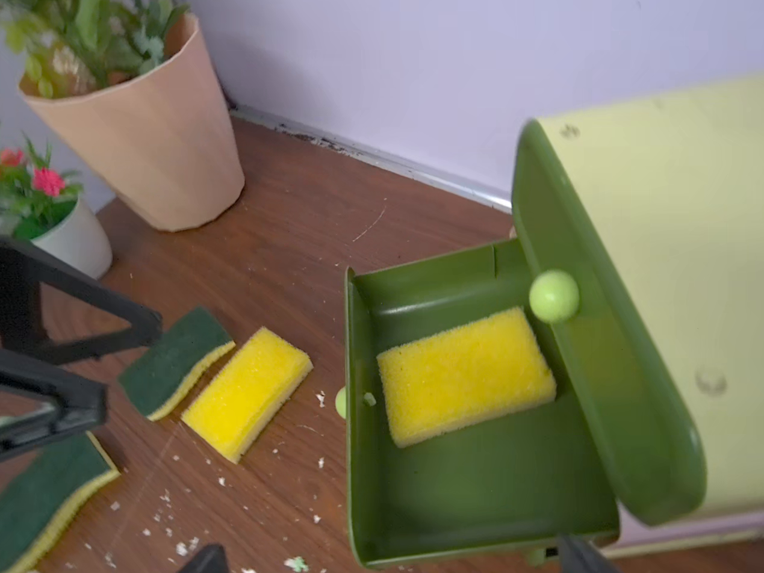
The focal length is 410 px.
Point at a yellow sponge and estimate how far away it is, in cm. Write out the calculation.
Location: (467, 375)
Opposite edges: (385, 403), (540, 351)
Span in the image = √((540 - 385)² + (403 - 351)²) = 163 px
True span ≈ 11.8 cm
Depth = focal length · true span / span in the image = 410 · 11.8 / 163 = 29.7 cm
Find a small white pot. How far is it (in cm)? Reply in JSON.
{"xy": [74, 242], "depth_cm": 49.8}
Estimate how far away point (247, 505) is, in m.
0.363
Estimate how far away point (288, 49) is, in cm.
53.0
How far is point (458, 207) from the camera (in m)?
0.556
